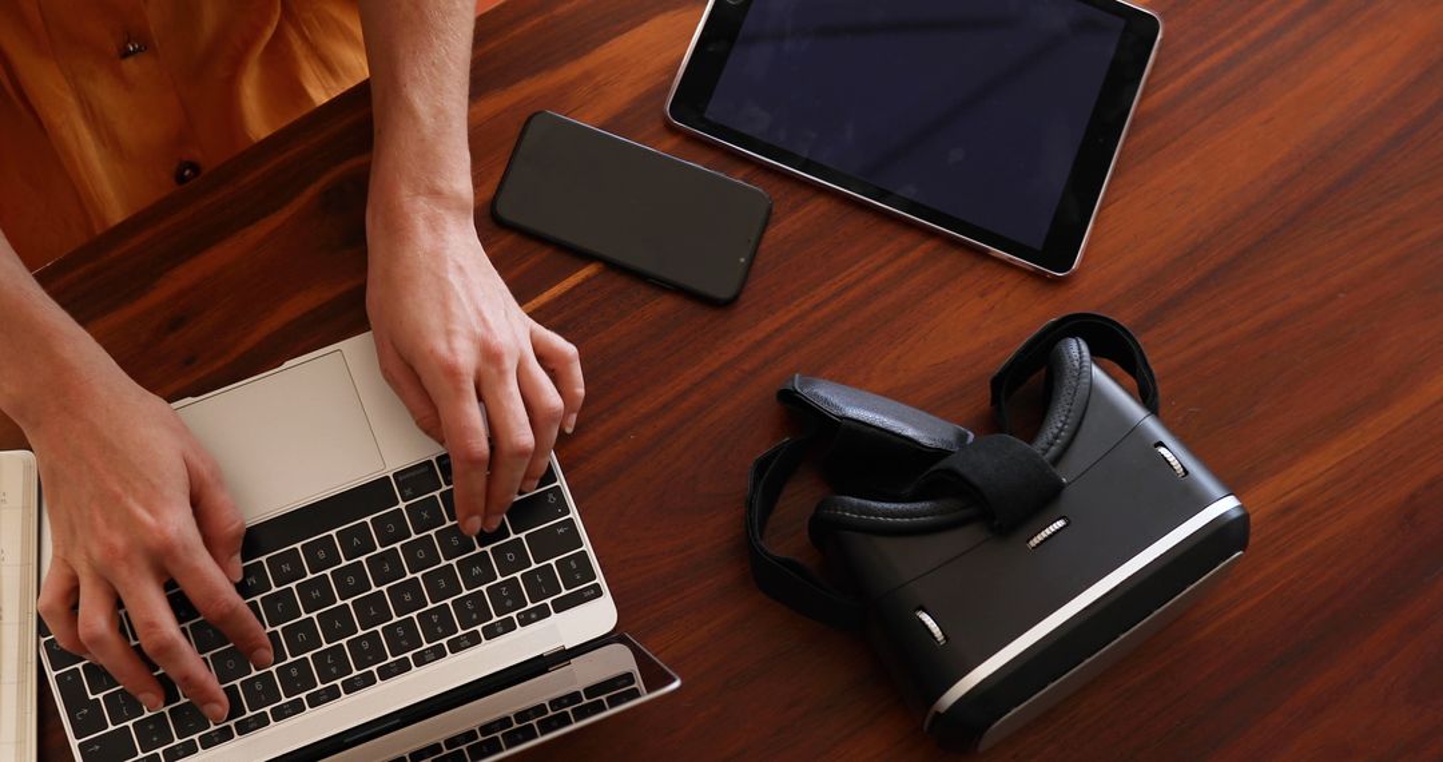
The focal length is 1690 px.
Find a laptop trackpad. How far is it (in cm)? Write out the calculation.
Location: (287, 435)
Endpoints: (209, 449), (368, 420)
Size in pixels = √((368 − 209)² + (449 − 420)²) = 162 px
Actual size ≈ 8.5 cm
Depth = focal length × actual size / size in pixels = 1690 × 8.5 / 162 = 88.7 cm
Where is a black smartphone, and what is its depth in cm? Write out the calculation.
Location: (632, 206)
Endpoints: (511, 163), (754, 250)
Size in pixels = √((754 − 511)² + (250 − 163)²) = 258 px
Actual size ≈ 14.4 cm
Depth = focal length × actual size / size in pixels = 1690 × 14.4 / 258 = 94.3 cm
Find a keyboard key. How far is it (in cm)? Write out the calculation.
Location: (319, 518)
Endpoints: (241, 547), (394, 489)
Size in pixels = √((394 − 241)² + (547 − 489)²) = 164 px
Actual size ≈ 8.5 cm
Depth = focal length × actual size / size in pixels = 1690 × 8.5 / 164 = 87.6 cm
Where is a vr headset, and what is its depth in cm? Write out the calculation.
Location: (1002, 530)
Endpoints: (755, 564), (1236, 500)
Size in pixels = √((1236 − 755)² + (564 − 500)²) = 485 px
Actual size ≈ 24.6 cm
Depth = focal length × actual size / size in pixels = 1690 × 24.6 / 485 = 85.7 cm
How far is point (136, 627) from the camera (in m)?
0.830
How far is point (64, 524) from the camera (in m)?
0.849
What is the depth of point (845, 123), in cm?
96.4
